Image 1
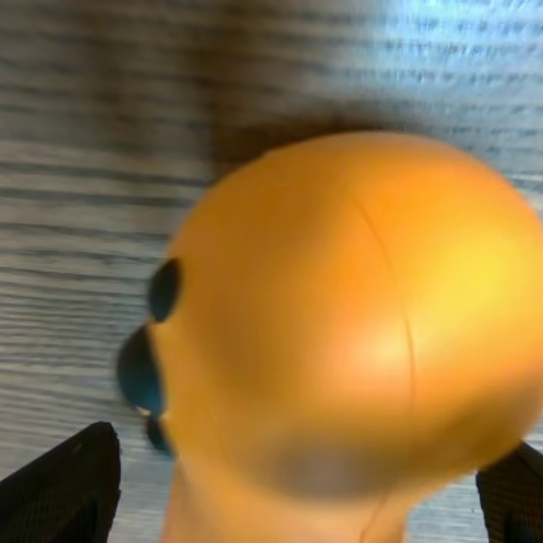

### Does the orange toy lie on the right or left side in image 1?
right

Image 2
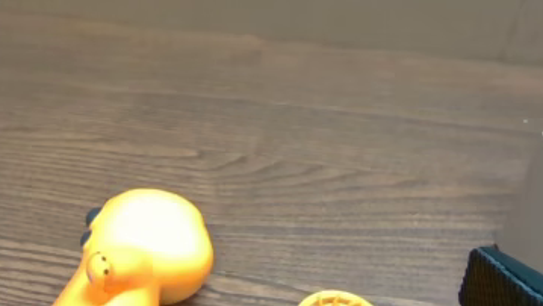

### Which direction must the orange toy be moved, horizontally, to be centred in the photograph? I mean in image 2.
right

